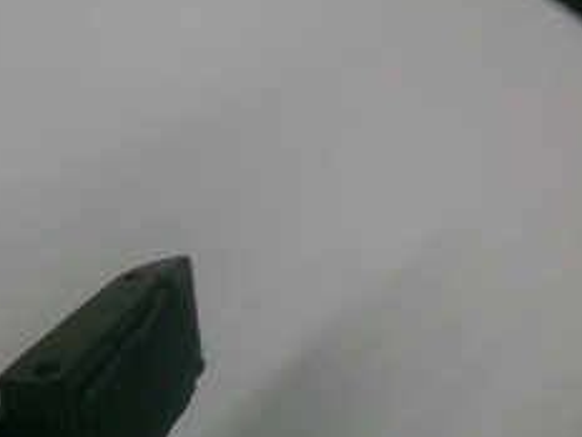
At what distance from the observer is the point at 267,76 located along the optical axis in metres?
0.206

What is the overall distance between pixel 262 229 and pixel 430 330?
0.192 ft

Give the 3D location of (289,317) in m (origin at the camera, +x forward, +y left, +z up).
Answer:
(0.153, 0.000, -0.028)

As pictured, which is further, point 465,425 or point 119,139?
point 119,139

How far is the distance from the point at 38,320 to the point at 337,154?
101 mm

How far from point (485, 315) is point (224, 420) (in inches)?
3.12

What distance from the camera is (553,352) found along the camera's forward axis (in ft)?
0.486

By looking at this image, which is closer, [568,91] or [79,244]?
[79,244]

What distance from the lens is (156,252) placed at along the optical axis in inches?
6.42

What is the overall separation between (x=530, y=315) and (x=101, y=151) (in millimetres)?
143

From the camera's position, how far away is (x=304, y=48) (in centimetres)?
21.5

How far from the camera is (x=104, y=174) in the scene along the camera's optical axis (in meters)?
0.178

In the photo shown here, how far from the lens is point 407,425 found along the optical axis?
0.447 feet

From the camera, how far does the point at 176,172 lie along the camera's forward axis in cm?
18.0

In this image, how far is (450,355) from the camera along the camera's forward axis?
14.7 centimetres

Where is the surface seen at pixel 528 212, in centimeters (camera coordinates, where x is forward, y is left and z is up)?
(17.6, -8.1, 0.2)

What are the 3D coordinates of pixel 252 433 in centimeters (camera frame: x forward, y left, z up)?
(13.5, 0.9, -5.3)

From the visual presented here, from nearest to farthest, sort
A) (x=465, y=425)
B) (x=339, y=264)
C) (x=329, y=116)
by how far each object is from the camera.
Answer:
(x=465, y=425)
(x=339, y=264)
(x=329, y=116)

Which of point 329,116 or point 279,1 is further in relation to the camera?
point 279,1

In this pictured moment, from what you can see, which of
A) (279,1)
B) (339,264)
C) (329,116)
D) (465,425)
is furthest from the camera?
(279,1)

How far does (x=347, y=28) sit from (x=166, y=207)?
0.108 metres

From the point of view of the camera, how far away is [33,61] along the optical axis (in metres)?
0.203

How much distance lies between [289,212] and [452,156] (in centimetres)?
6.3
